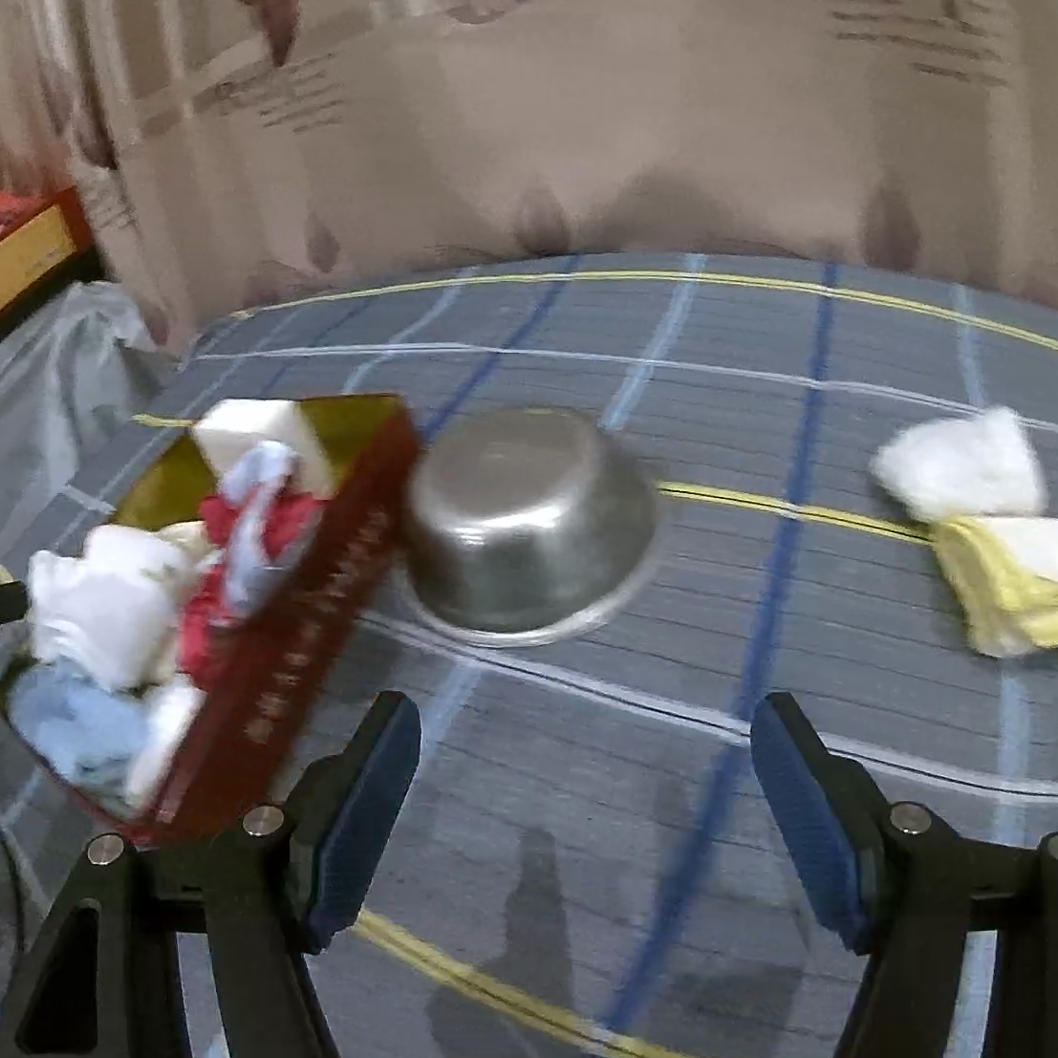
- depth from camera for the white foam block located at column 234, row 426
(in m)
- Maybe 0.25 m.
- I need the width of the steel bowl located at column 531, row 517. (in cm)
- Somewhere near 11 cm.
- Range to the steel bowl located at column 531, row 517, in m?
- About 0.22 m from the camera.
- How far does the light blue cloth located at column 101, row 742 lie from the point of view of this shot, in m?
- It's about 0.17 m away.
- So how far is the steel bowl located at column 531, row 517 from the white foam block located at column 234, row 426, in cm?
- I get 16 cm.
